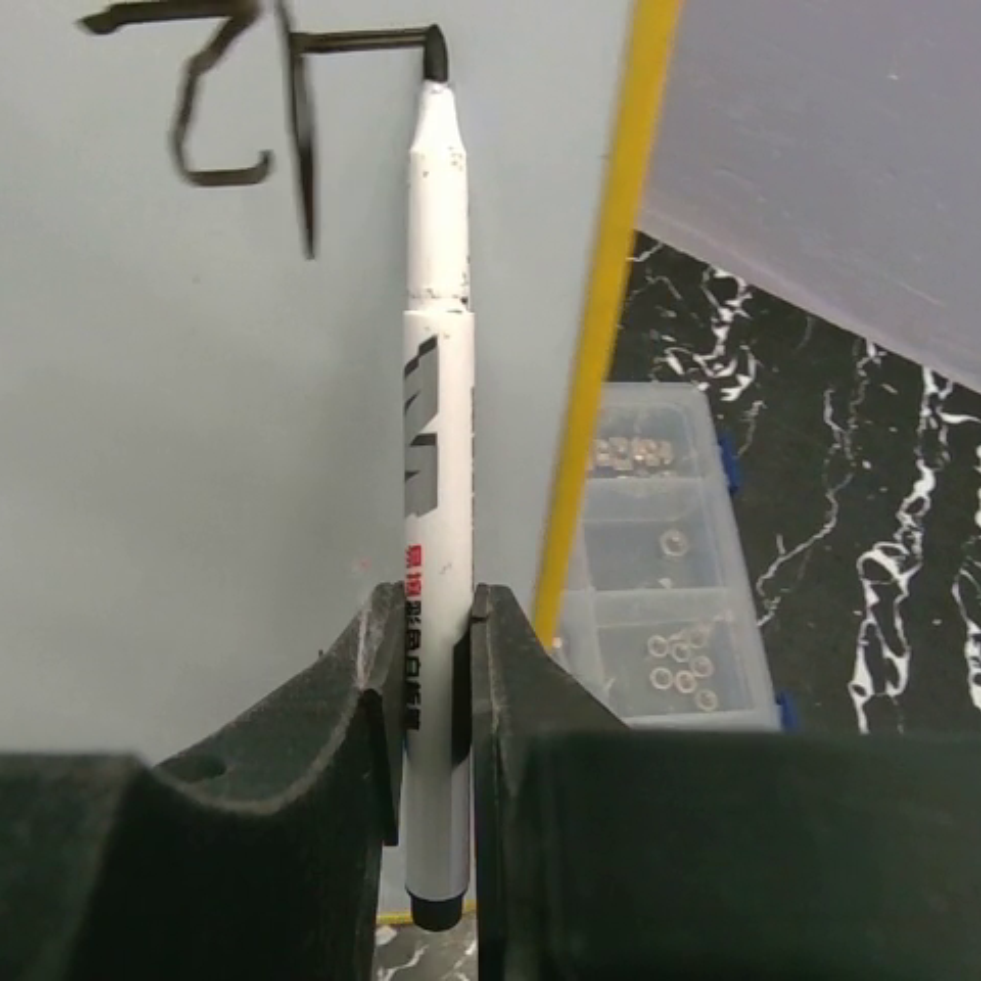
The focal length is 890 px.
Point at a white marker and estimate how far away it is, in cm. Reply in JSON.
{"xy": [440, 317], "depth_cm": 12.7}
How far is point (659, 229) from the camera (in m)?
0.505
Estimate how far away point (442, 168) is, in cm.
12.0
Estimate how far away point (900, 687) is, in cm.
39.6
